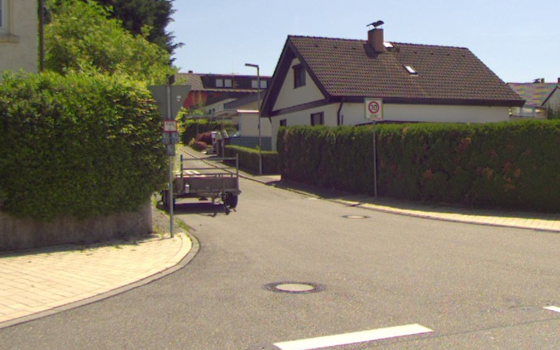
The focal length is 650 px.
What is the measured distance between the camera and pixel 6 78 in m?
10.4

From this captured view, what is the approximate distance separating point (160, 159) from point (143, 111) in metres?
1.00

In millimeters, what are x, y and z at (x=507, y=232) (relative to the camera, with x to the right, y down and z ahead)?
(4506, 1089, 12813)

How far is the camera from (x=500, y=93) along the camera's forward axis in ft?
120

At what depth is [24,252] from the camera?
945 centimetres

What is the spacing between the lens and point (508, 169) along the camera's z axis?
17.1 metres

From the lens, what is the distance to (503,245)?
10963 mm

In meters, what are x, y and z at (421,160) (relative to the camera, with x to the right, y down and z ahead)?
(4.06, -0.40, 18.56)

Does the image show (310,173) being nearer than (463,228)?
No

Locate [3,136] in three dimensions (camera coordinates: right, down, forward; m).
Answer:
(-4.13, -0.56, 9.96)

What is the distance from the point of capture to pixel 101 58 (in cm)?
1463

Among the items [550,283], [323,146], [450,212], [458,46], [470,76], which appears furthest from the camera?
[458,46]

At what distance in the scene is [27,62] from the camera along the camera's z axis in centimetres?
1290

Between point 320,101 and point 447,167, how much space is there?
668 inches

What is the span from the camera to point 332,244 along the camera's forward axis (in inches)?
433

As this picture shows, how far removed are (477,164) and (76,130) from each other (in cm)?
1101

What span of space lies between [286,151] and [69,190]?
1720 cm

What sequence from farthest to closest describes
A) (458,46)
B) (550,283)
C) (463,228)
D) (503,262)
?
(458,46)
(463,228)
(503,262)
(550,283)

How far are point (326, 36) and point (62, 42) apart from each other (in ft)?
81.9

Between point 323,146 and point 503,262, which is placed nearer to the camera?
point 503,262

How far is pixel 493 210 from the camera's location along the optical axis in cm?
1650

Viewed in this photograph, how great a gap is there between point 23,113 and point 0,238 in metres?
1.81

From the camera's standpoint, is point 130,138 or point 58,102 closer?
point 58,102
